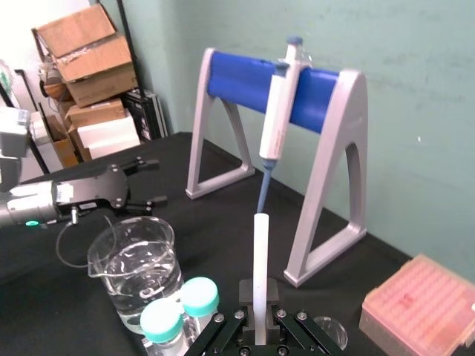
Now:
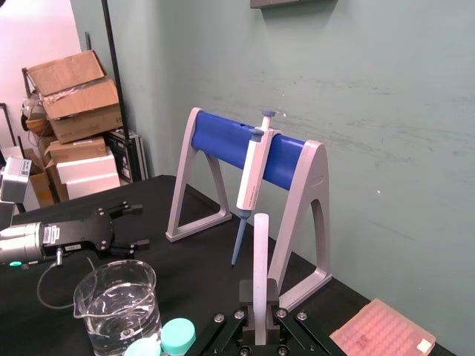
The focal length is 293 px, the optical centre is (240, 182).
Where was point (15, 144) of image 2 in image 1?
[36, 110]
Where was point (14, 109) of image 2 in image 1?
[32, 75]
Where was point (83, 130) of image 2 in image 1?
[100, 93]
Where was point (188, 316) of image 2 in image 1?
[210, 275]
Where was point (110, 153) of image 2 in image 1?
[128, 115]
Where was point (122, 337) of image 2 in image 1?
[142, 297]
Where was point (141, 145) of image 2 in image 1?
[159, 105]
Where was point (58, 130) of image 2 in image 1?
[75, 93]
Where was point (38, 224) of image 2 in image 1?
[50, 182]
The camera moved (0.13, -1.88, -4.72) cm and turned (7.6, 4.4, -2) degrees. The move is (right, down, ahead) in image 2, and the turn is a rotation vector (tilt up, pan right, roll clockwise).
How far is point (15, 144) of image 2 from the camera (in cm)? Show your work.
Match in image 1: (36, 110)
Lens distortion: small
Without the rotation = (36, 110) rotated by (-7.6, -4.4, 2) degrees = (9, 140)
Shift in x = 9 - 15 = -6 px, too small to triangulate
Depth by eye ≈ 211.3 cm
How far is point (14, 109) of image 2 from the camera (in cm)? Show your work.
Match in image 1: (32, 75)
Lens distortion: small
Without the rotation = (32, 75) rotated by (-7.6, -4.4, 2) degrees = (9, 105)
Shift in x = 9 - 14 = -5 px, too small to triangulate
Depth by eye ≈ 207.1 cm
